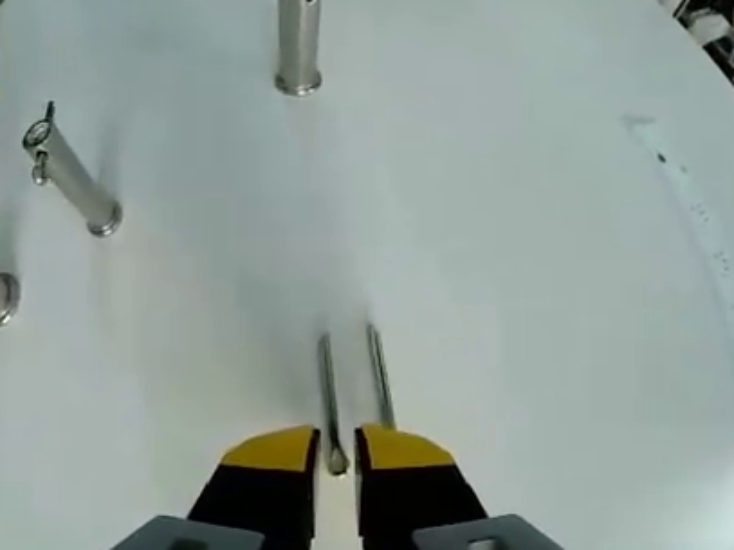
### What's the z-distance of the spot at pixel <458, 265> from the camera?
The camera is 0.160 m from the spot at pixel <458, 265>.

### What is the depth value of the spot at pixel <244, 145>?
Close to 0.166 m.

### Could you estimate how far the spot at pixel <112, 520> is from the camera?
0.099 m or so.

